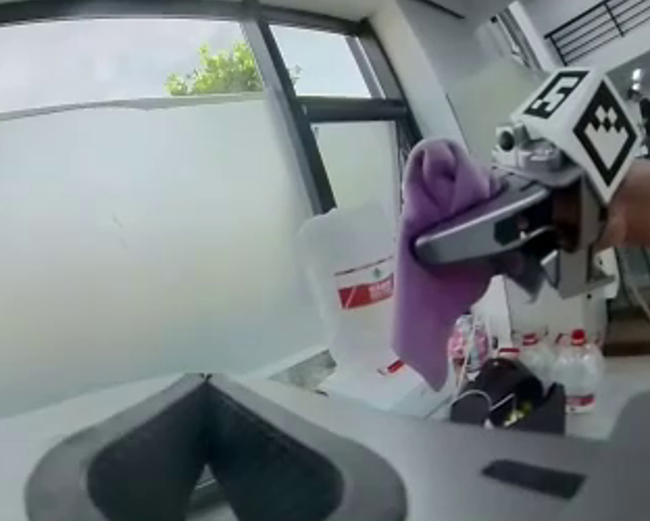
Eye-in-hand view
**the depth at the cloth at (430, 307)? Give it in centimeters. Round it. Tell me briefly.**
Measured from the camera, the cloth at (430, 307) is 25 cm away.

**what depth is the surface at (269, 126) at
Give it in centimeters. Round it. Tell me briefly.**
The range from the camera to the surface at (269, 126) is 140 cm.

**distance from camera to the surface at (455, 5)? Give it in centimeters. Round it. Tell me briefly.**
The camera sees the surface at (455, 5) at a depth of 229 cm.

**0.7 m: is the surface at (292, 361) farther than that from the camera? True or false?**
true

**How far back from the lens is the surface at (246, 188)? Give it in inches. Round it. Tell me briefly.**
Looking through the camera, the surface at (246, 188) is about 51 in away.

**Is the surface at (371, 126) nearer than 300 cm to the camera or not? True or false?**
true

